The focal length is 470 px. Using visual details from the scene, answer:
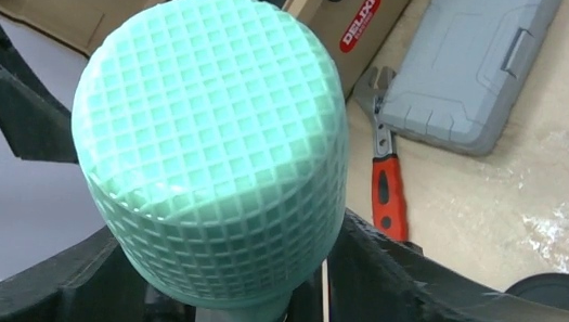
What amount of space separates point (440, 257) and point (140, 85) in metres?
0.45

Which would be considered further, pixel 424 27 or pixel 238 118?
pixel 424 27

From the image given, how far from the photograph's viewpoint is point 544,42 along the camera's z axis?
489 millimetres

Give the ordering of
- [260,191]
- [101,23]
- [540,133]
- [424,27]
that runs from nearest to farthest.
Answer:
1. [260,191]
2. [540,133]
3. [424,27]
4. [101,23]

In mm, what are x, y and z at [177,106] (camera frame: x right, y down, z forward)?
(-19, -9, 81)

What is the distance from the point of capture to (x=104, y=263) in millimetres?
96

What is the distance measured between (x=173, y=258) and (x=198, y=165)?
21 millimetres

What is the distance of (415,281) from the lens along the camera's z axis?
0.296 feet

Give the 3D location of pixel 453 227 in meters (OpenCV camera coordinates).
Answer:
(0.166, 0.066, 0.485)

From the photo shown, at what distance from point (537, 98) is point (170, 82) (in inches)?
18.73

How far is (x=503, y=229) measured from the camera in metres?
0.46

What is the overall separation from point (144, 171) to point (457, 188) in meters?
0.47

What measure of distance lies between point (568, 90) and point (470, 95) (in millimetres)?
86

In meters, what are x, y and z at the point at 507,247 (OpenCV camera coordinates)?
(0.202, 0.079, 0.448)

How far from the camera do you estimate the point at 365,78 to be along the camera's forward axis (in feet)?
2.00

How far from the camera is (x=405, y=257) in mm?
105

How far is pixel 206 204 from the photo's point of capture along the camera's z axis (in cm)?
7.5

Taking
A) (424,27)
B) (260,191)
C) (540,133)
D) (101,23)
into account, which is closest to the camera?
(260,191)

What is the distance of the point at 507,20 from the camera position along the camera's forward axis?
46.8 centimetres

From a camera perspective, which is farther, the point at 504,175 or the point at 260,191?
the point at 504,175

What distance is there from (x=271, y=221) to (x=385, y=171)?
1.552 ft

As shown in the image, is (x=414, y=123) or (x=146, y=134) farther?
(x=414, y=123)

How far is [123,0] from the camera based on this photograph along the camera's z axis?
637 mm
